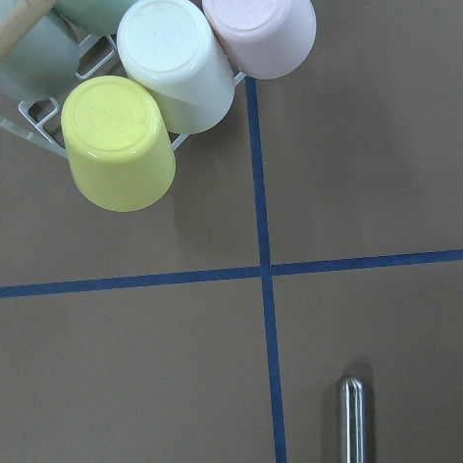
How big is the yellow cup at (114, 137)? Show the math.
Real size ≈ 9.3 cm
Edges: (98, 78), (135, 209)
Size in the image = √((135 - 98)² + (209 - 78)²) = 136 px
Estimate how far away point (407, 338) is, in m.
0.41
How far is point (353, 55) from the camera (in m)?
0.43
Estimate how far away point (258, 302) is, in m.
0.41
